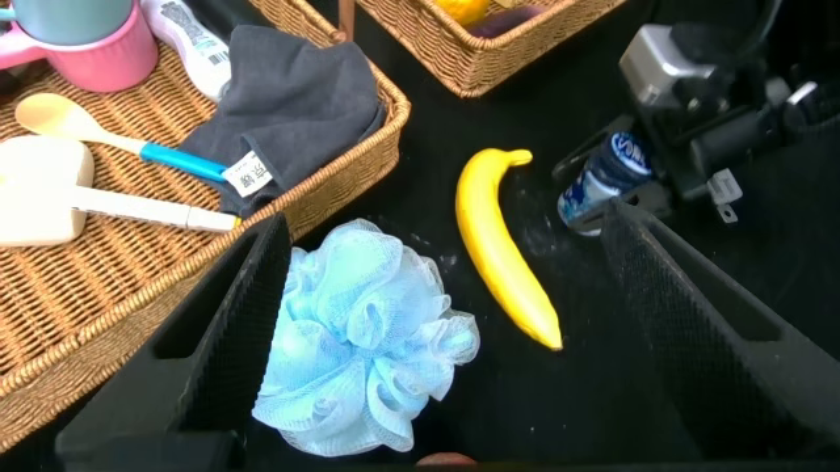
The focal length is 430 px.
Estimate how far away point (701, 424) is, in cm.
8.2
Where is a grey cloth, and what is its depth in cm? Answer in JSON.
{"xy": [298, 110], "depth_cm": 34.0}
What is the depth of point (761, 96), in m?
0.250
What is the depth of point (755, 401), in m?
0.068
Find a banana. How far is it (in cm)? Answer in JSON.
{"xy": [512, 282], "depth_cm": 32.9}
